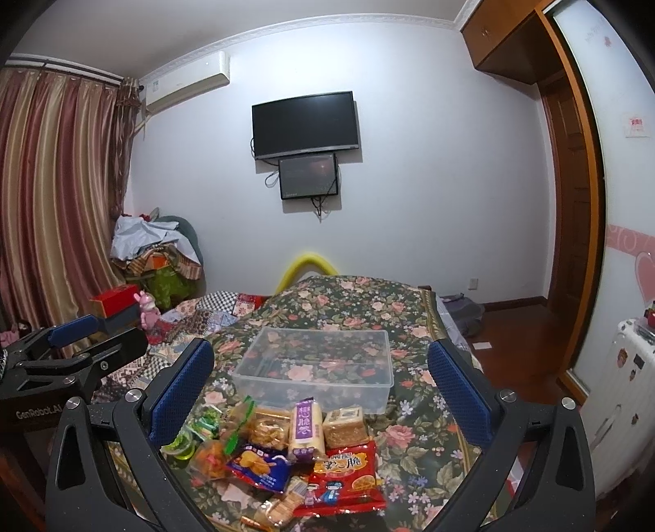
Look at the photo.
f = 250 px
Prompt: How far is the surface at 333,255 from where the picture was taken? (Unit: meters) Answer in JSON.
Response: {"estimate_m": 1.8}

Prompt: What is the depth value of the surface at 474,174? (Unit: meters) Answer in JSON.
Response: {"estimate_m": 1.5}

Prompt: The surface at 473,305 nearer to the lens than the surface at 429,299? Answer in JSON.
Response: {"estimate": false}

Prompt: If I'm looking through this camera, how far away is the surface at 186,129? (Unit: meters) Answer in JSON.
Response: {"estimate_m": 1.6}

